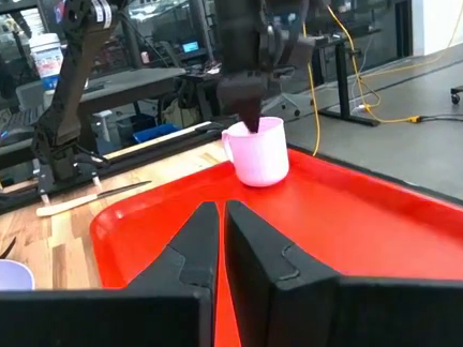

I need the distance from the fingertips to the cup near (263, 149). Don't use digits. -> forty-two centimetres
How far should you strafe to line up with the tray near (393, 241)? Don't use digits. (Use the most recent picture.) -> right twenty-one centimetres
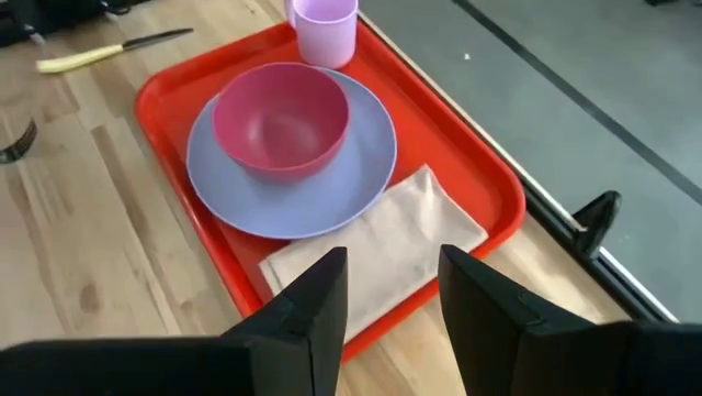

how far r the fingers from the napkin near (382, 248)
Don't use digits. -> thirty centimetres
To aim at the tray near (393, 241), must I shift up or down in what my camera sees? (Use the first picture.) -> down
